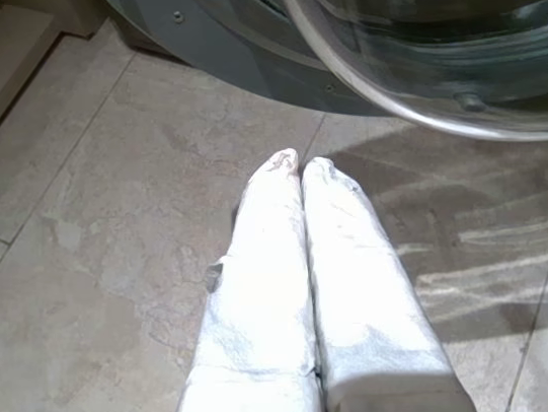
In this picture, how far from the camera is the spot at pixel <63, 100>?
105.3 cm

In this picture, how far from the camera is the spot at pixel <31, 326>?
86.1 cm

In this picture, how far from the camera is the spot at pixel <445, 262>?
80.7 cm

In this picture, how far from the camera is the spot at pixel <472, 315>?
77.0 cm

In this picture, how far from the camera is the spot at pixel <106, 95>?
104.2 cm

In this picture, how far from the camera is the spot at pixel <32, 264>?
90.8 cm

